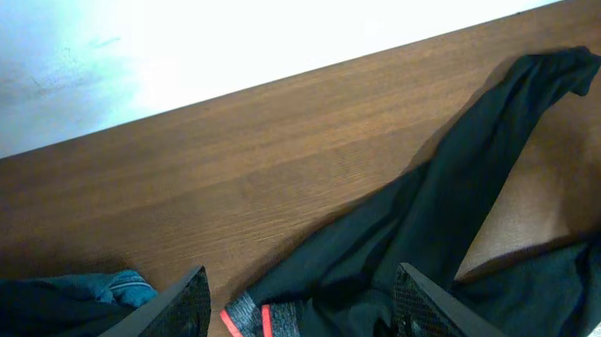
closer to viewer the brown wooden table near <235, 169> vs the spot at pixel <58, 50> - The spot at pixel <58, 50>.
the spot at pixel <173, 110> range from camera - 54 centimetres.
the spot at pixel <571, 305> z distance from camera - 41 centimetres.
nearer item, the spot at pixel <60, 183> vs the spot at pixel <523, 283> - The spot at pixel <523, 283>.
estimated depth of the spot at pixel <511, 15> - 56 centimetres.
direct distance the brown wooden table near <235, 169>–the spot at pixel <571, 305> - 50 centimetres.
